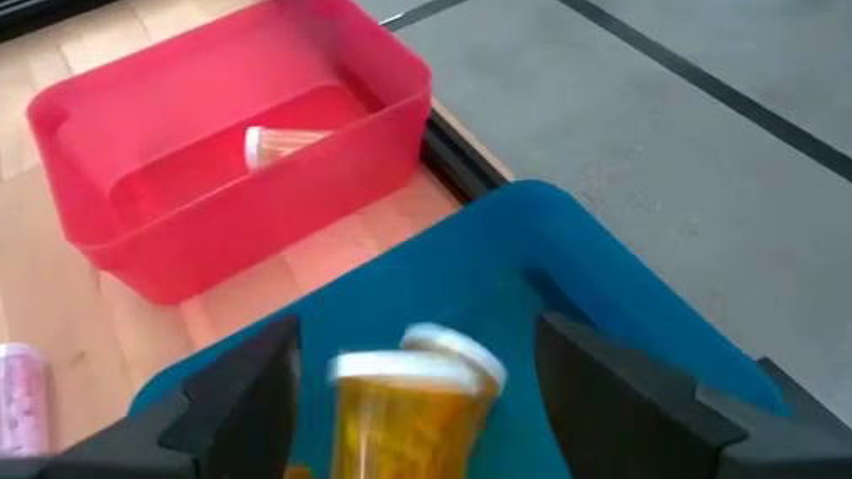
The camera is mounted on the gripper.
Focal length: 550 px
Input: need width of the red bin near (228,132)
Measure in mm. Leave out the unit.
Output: 184
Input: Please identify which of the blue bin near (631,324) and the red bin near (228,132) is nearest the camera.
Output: blue bin
